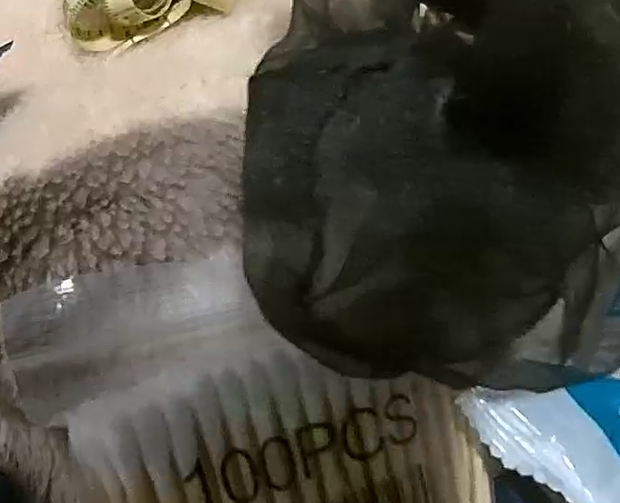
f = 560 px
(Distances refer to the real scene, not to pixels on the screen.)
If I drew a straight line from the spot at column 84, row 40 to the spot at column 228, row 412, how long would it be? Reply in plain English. The straight-line distance between the spot at column 84, row 40 and the spot at column 228, row 412 is 10.4 cm.
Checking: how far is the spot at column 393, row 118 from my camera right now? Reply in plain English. The camera is separated from the spot at column 393, row 118 by 6.5 cm.
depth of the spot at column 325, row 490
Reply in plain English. Looking through the camera, the spot at column 325, row 490 is about 7.3 cm away.
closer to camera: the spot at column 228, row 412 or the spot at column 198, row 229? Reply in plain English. Of the spot at column 228, row 412 and the spot at column 198, row 229, the camera is closer to the spot at column 228, row 412.
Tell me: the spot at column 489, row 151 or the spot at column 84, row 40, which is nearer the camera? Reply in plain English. Between the spot at column 489, row 151 and the spot at column 84, row 40, the one that comes first in depth is the spot at column 489, row 151.
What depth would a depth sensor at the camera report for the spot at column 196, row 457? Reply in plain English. From the lens, the spot at column 196, row 457 is about 7.1 cm away.
